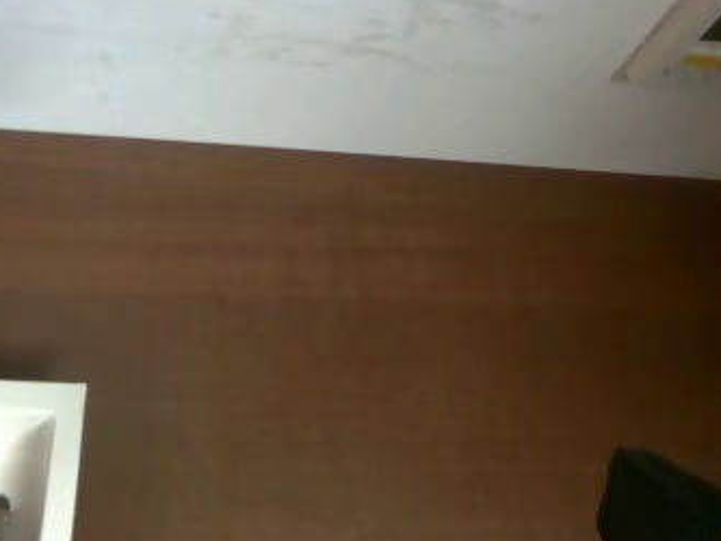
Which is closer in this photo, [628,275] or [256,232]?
[256,232]

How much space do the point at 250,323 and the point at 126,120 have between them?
8.13 inches

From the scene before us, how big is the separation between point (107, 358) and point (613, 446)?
406 millimetres

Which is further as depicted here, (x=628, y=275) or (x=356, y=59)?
(x=628, y=275)

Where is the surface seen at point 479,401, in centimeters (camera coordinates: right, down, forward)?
(9.2, 10.3, 58.6)

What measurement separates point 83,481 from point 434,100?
0.41 meters

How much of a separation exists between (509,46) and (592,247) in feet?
0.74

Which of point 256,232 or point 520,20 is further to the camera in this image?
point 256,232

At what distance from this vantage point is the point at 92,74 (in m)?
0.52

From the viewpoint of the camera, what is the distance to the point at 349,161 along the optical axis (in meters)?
0.66

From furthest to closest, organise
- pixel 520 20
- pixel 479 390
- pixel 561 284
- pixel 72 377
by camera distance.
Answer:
pixel 561 284 > pixel 479 390 > pixel 520 20 > pixel 72 377

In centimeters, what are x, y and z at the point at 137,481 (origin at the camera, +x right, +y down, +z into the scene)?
(-15.6, 14.7, 48.1)

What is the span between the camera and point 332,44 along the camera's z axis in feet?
1.74

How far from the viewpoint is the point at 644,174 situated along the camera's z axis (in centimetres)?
75.4

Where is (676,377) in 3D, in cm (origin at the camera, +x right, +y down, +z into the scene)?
(26.6, 9.0, 65.2)

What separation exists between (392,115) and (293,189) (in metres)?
0.11

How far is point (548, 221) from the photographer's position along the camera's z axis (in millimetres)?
692

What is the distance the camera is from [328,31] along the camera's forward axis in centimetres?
51.4

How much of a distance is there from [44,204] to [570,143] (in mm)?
481

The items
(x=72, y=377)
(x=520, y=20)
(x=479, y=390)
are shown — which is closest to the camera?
(x=72, y=377)

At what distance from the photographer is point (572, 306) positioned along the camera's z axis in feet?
2.15

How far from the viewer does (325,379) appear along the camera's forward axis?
0.56 m

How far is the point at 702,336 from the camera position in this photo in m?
0.68
